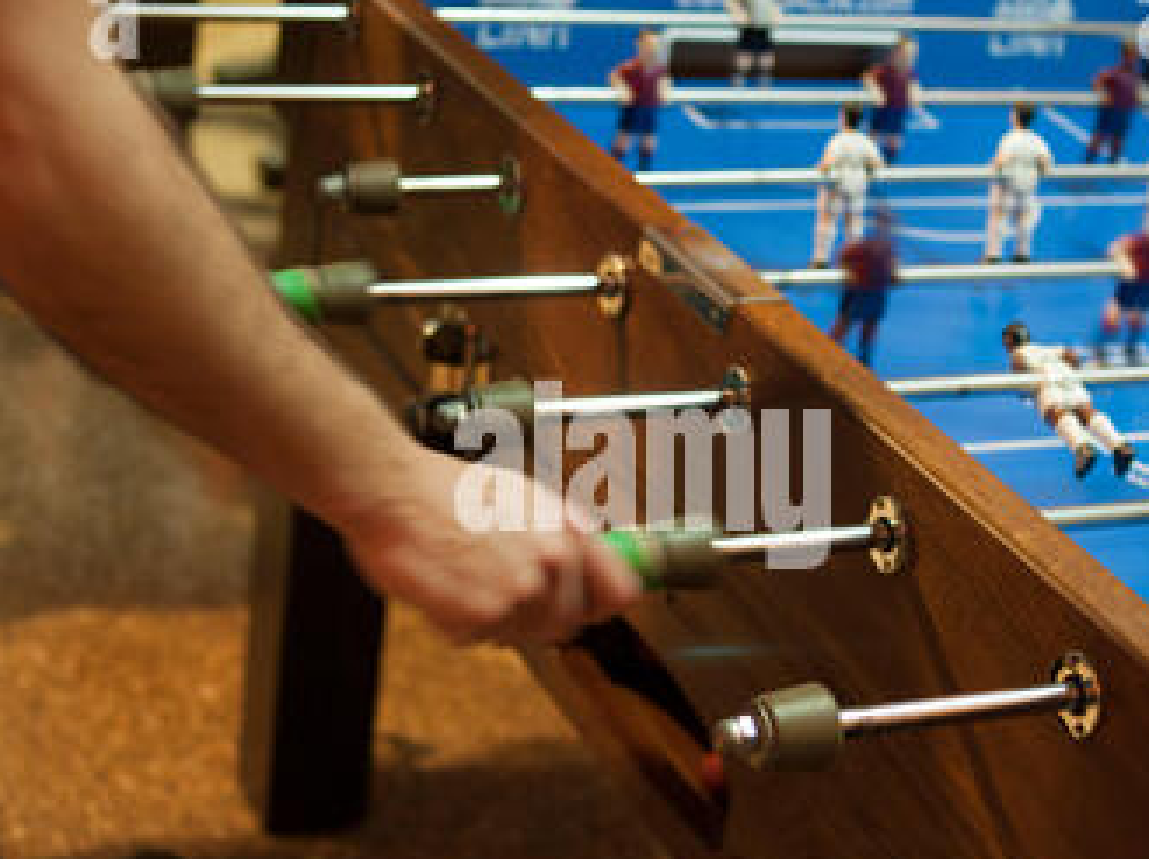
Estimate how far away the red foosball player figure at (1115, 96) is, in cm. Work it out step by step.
Edge pixels: (1125, 43), (1110, 164)
Real size ~ 14.0 cm
Apparent size = sqrt((1125 - 1110)**2 + (164 - 43)**2) = 122 px
Focal length ~ 1790 px
Distance = focal length * real size / apparent size = 1790 * 14.0 / 122 = 205.4 cm
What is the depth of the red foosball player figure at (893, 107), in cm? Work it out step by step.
Edge pixels: (889, 47), (892, 164)
Real size ~ 13.3 cm
Apparent size = sqrt((892 - 889)**2 + (164 - 47)**2) = 117 px
Distance = focal length * real size / apparent size = 1790 * 13.3 / 117 = 203.5 cm
